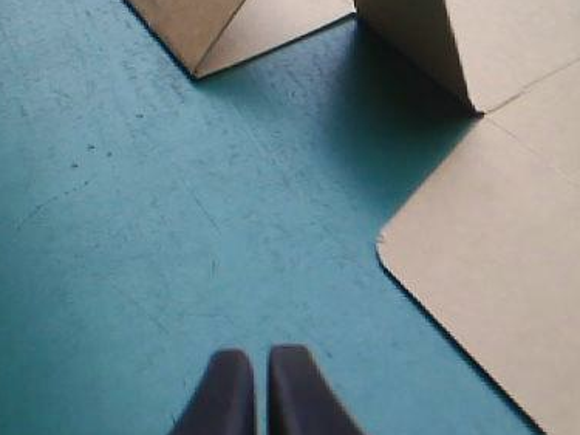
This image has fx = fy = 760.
Measured from the camera, the point at (177, 116) is three hundred fifty-five millimetres away.
Looking through the camera, the point at (28, 155) is about three hundred thirty-four millimetres away.
The distance from the camera to the point at (308, 342) is two hundred eighty-three millimetres.
Between the point at (93, 188) and the point at (277, 434), the nearer to the camera turns out to be the point at (277, 434).
From the lens, the point at (577, 245) is about three hundred seventeen millimetres away.
The distance between the lens and the point at (416, 307) is two hundred ninety-six millimetres.
